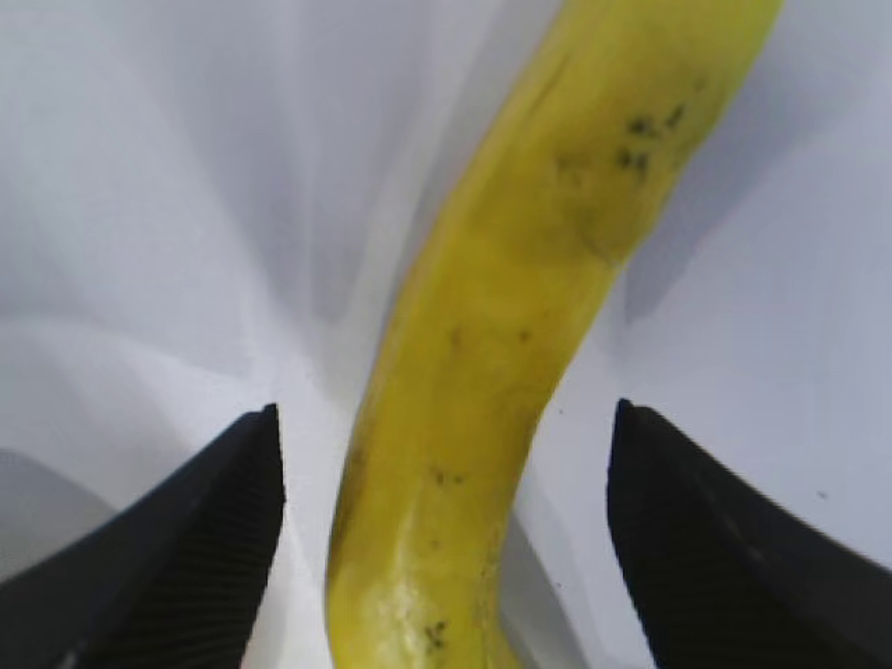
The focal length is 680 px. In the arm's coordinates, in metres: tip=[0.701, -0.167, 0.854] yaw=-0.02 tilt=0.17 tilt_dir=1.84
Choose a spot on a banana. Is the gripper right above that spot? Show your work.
Banana: pixel (630, 80)
Spot straight below the gripper: (442, 452)
Offset right in the image ≈ 0.029 m
Offset up in the image ≈ 0.063 m
Image right, in the arm's axes = (cos(yaw), sin(yaw)) = (cos(-0.02), sin(-0.02)) = (1.000, -0.020)
Image up, in the arm's axes = (-sin(yaw), cos(yaw)) = (0.020, 1.000)
Move = offset right * image right + offset up * image up = 0.029 * (1.000, -0.020) + 0.063 * (0.020, 1.000) = (0.030, 0.062) m
Goal = tip + move = (0.701, -0.167) + (0.030, 0.062) = (0.731, -0.105) m
Length of the move = sqrt(0.030^2 + 0.062^2) = 0.069 m
Lined up (within 0.02 m)? 0.069 >= 0.02, so no
